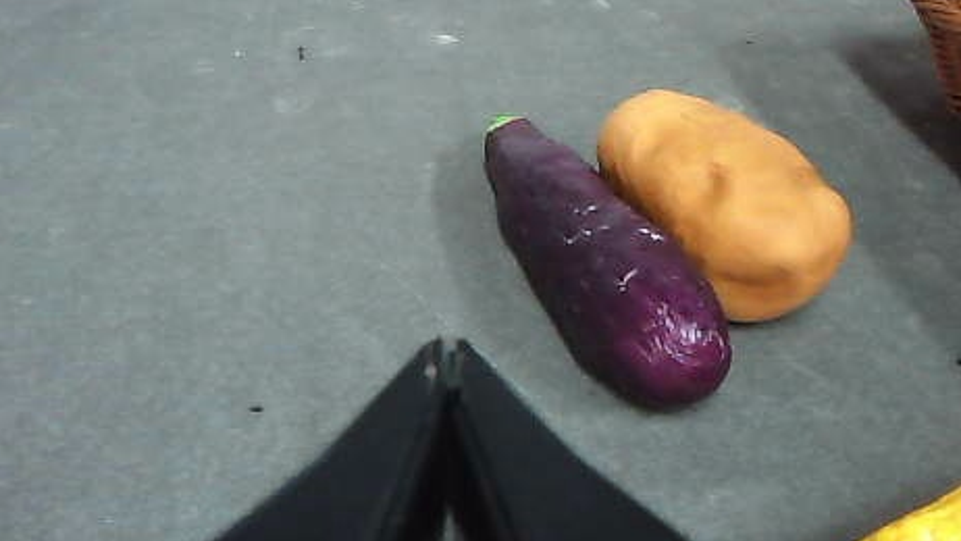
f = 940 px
The eggplant has a width of 4.5 centimetres.
